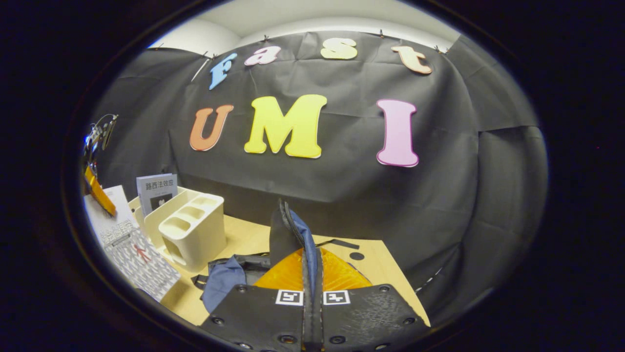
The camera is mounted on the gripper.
I want to know how far pixel <285, 267> is from pixel <241, 248>. [millimetres] Format: JSON
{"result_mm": 475}
depth of pixel <343, 166>
[millimetres] Format: JSON
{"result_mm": 561}
Checking: how far is pixel <241, 248> from my camera right now in millimetres? Format: JSON
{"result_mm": 489}
Assess if pixel <236, 210> is at a larger distance from the camera than pixel <285, 267>. Format: JSON
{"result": true}
Depth ordering question: pixel <196, 208> in front of pixel <238, 191> relative to the camera? Format: JSON
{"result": true}
What's the camera depth reading for pixel <297, 71> in millimetres? Format: JSON
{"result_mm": 558}
Distance, pixel <297, 71> to pixel <238, 191> in millimetres? Format: JSON
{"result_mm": 714}
